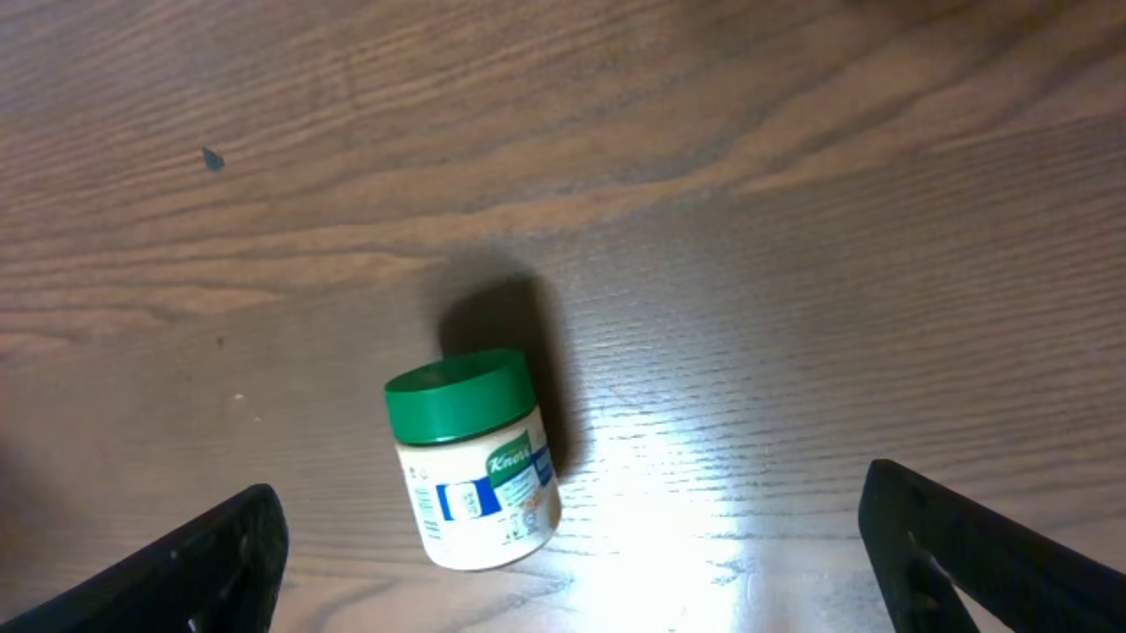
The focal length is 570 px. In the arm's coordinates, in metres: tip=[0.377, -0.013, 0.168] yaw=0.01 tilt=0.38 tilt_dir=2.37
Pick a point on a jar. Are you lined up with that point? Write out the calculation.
Jar: at (474, 463)
Going straight down, the gripper lands at: (664, 330)
Error right in the image: about -0.068 m
Error up in the image: about -0.047 m
Image right, in the arm's axes = (cos(yaw), sin(yaw)) = (cos(0.01), sin(0.01)) = (1.000, 0.010)
Image up, in the arm's axes = (-sin(yaw), cos(yaw)) = (-0.010, 1.000)
Move = error right * image right + error up * image up = -0.068 * (1.000, 0.010) + (-0.047) * (-0.010, 1.000) = (-0.068, -0.048) m
New position = tip + move = (0.377, -0.013) + (-0.068, -0.048) = (0.309, -0.061) m
Length of the move = sqrt((-0.068)^2 + (-0.048)^2) = 0.083 m
Lined up (within 0.02 m)? 0.083 >= 0.02, so no
